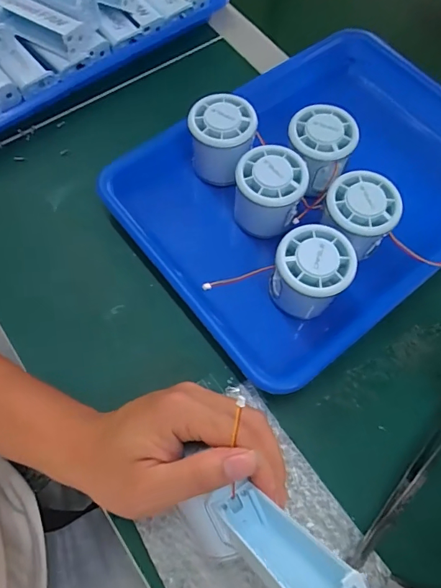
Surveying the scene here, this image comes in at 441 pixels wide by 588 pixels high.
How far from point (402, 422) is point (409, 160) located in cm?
32.8

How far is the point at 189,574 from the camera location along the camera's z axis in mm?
286

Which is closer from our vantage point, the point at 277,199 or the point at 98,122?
the point at 277,199

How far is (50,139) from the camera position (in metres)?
0.438

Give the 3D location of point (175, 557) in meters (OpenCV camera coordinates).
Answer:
(-0.030, 0.173, 0.289)

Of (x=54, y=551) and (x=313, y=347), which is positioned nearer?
(x=313, y=347)

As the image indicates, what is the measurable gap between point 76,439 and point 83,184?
0.817 ft

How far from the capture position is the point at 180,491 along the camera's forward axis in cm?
23.3

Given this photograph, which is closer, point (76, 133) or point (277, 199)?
point (277, 199)

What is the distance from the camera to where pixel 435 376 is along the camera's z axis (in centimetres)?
34.6

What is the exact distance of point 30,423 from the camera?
0.269 m

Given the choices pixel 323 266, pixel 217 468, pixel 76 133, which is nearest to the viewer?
pixel 217 468

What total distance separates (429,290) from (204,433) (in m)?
0.245

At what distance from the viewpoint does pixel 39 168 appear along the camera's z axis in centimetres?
42.5

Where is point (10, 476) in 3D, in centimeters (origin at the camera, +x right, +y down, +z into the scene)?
(-19.0, 16.5, 39.7)

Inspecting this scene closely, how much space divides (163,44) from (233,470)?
17.36 inches

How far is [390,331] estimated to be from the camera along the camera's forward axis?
36.1 centimetres

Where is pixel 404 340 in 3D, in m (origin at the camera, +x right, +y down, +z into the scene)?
(0.150, 0.038, 0.358)

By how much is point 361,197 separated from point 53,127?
308 millimetres

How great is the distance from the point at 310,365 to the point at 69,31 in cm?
38.8

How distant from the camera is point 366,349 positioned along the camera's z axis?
354 mm

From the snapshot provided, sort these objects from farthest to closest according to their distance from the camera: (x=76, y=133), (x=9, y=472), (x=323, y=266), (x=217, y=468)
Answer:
(x=76, y=133)
(x=9, y=472)
(x=323, y=266)
(x=217, y=468)

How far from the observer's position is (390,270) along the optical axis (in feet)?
1.197
